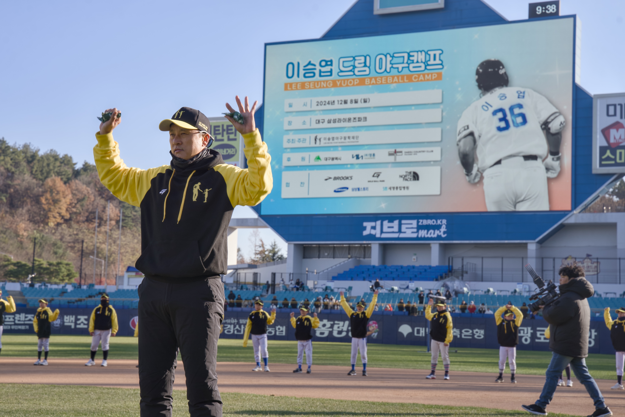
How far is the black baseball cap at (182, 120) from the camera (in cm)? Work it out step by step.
Edge pixels: (159, 123), (209, 125)
Physical size ~ 23.7 cm
Size in the image = sqrt((209 - 159)**2 + (125 - 123)**2) = 50 px
Focal length ~ 1090 px
Distance = focal length * physical size / size in the image = 1090 * 23.7 / 50 = 516.7 cm
